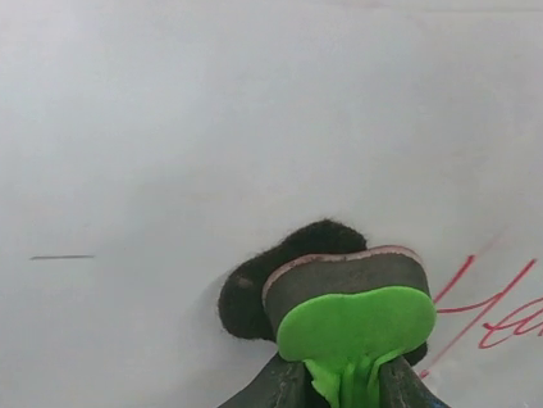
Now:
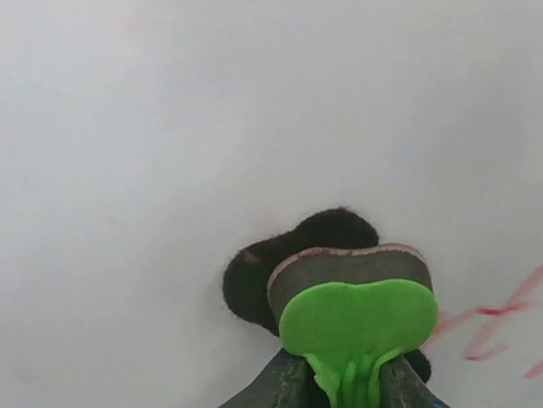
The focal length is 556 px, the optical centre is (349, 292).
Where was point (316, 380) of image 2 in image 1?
moved
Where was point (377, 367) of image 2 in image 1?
on the gripper
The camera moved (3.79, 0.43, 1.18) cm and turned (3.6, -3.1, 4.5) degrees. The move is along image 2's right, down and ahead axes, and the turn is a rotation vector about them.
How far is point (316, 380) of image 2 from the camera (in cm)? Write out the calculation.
Match in image 1: it moved, so can't triangulate
Depth by eye ≈ 12.5 cm
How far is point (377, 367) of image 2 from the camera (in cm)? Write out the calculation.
Match in image 1: it moves with the camera, so can't triangulate
Depth by eye ≈ 12.7 cm
